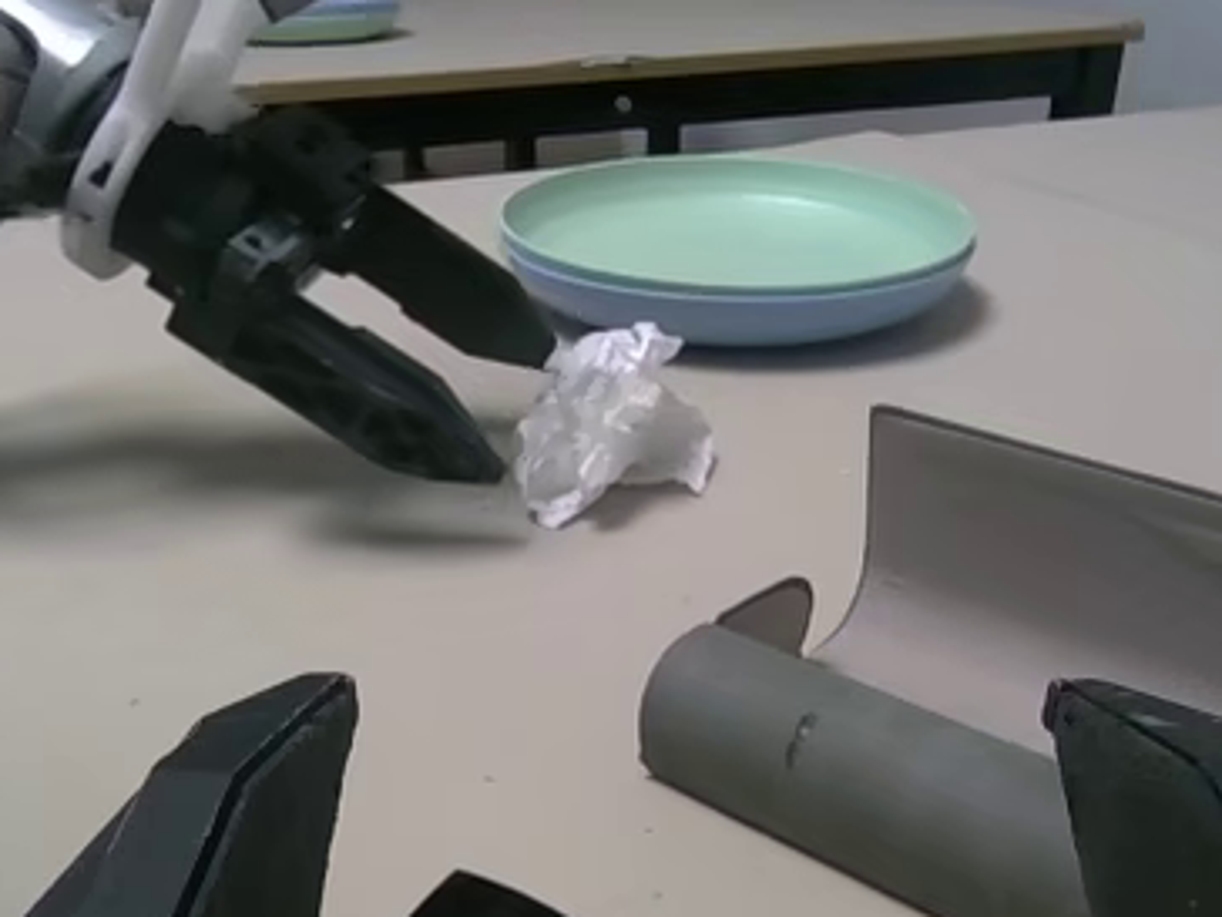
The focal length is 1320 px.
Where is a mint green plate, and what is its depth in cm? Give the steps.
Pixel: (733, 223)
Opposite edges: (505, 225), (971, 225)
Apparent span = 971 - 505 = 466 px
Actual span ~ 18.7 cm
Depth = focal length * actual span / apparent span = 1320 * 18.7 / 466 = 53.0 cm
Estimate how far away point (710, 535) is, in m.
0.348
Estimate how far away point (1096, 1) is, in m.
1.935
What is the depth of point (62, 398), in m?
0.426
